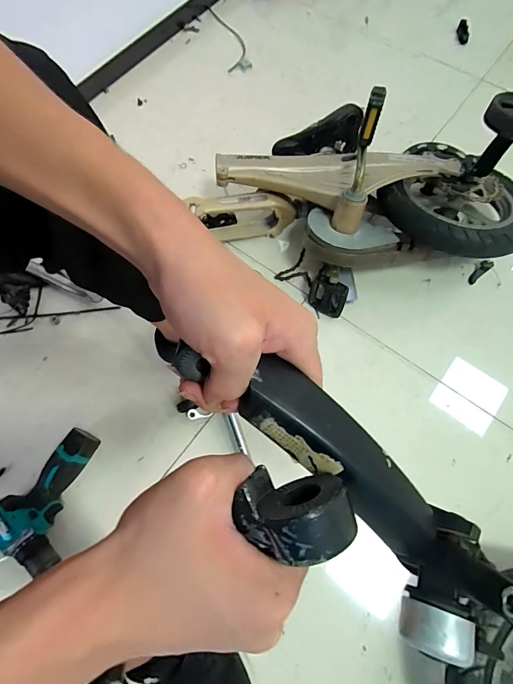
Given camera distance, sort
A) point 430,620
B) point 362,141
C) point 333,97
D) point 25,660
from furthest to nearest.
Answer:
point 333,97, point 362,141, point 430,620, point 25,660

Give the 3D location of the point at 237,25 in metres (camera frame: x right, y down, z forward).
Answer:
(-0.054, -0.914, 1.021)

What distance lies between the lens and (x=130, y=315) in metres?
0.726

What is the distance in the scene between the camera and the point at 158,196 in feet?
0.549

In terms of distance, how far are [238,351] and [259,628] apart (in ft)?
0.386

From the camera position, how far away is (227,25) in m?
1.016

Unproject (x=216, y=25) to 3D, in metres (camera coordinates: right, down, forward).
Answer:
(-0.115, -0.902, 1.009)

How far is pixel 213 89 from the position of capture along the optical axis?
3.034 ft

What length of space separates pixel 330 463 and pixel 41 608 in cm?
13.3

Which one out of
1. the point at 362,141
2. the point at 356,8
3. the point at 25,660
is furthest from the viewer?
the point at 356,8

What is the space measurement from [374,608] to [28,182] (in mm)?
696

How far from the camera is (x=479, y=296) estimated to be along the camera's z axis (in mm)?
724

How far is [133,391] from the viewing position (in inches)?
26.60

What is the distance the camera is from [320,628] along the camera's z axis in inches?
21.68

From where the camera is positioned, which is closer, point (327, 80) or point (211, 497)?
point (211, 497)

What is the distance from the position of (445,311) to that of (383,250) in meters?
0.198

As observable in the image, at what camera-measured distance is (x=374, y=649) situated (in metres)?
0.532

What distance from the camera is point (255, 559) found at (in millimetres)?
153

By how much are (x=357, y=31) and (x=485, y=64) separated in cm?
35.7

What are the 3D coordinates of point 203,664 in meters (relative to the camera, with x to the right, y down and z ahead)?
(-0.070, 0.427, 0.469)

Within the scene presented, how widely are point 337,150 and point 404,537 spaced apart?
0.716 m

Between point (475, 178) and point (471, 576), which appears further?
point (475, 178)

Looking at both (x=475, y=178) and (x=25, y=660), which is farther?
(x=475, y=178)
